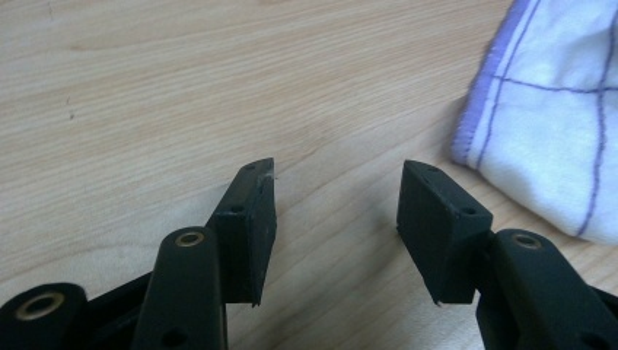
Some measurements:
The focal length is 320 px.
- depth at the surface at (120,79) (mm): 137
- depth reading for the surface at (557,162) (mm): 110
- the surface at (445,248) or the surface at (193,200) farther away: surface at (193,200)
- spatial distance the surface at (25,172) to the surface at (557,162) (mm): 191
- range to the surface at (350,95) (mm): 137
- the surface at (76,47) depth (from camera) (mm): 145
